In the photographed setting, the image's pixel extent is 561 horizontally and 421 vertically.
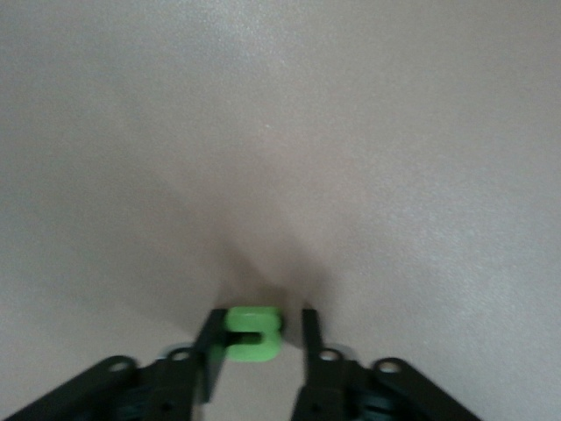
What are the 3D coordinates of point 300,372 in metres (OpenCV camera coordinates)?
(0.008, 0.073, 0.156)

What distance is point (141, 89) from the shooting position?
13.9 centimetres

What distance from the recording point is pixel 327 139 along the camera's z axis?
0.140 metres

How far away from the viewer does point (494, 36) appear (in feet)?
0.436

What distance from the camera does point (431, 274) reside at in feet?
0.486

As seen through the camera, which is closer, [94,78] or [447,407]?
[447,407]

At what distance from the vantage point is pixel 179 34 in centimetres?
13.5

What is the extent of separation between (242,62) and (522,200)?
130mm

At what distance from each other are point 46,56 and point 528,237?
21.5cm

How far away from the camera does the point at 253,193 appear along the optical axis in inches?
5.68

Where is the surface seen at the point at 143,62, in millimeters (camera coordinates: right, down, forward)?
(-57, -62, 137)

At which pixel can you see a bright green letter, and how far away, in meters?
(253, 332), 0.144 meters

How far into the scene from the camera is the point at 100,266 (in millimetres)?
150

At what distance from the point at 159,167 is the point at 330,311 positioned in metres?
0.097

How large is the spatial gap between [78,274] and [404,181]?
149 millimetres

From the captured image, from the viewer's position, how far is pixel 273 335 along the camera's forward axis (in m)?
0.139

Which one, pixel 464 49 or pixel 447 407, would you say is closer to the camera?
pixel 447 407

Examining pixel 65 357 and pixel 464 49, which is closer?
pixel 464 49
